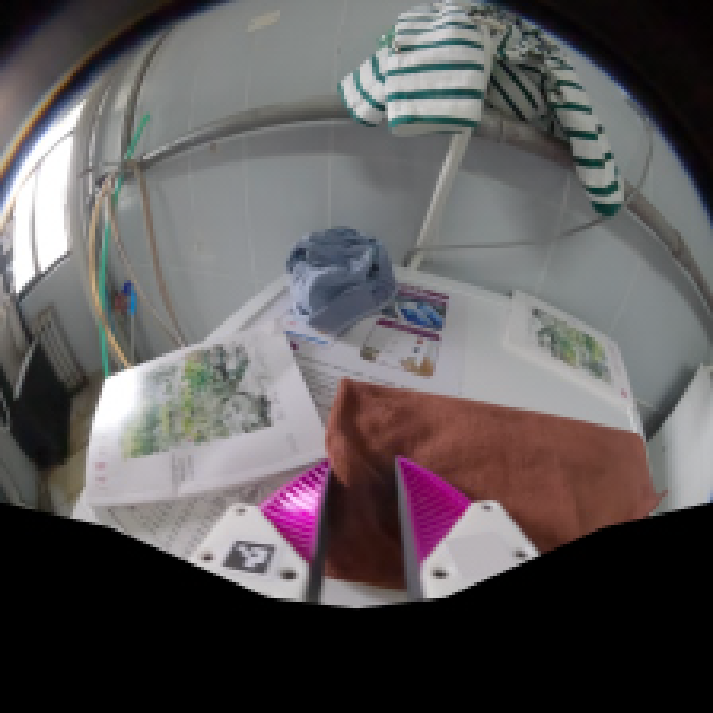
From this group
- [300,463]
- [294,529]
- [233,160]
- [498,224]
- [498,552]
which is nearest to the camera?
[498,552]

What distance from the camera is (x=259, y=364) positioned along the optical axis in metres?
0.26

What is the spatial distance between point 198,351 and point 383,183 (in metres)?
0.38

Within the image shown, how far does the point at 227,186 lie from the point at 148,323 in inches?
35.55

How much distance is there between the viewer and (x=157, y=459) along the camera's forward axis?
167mm

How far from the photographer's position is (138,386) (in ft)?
0.71

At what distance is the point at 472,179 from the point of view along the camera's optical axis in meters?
0.34

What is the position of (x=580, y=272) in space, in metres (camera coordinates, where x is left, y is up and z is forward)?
(-0.389, 0.145, 0.346)

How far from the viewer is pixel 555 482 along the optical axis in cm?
16.3

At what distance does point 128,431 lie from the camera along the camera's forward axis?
0.18 m

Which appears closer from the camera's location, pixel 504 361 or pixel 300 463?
pixel 300 463

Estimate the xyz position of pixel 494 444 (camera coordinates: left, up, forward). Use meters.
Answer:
(-0.110, -0.071, 0.195)

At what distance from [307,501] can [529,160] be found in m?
0.49

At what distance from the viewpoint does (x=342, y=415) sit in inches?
7.92

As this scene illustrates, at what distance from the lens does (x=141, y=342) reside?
1185mm

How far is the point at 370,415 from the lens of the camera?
0.697 ft

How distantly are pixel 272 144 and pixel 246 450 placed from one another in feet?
1.75

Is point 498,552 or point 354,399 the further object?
point 354,399

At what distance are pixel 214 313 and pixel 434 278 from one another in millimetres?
662

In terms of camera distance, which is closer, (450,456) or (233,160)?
(450,456)

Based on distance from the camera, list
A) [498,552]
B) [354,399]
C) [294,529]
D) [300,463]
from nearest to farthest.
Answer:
1. [498,552]
2. [294,529]
3. [300,463]
4. [354,399]

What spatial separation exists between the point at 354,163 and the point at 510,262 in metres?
0.31

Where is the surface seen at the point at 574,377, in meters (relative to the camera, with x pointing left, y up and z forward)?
(-0.281, -0.028, 0.276)
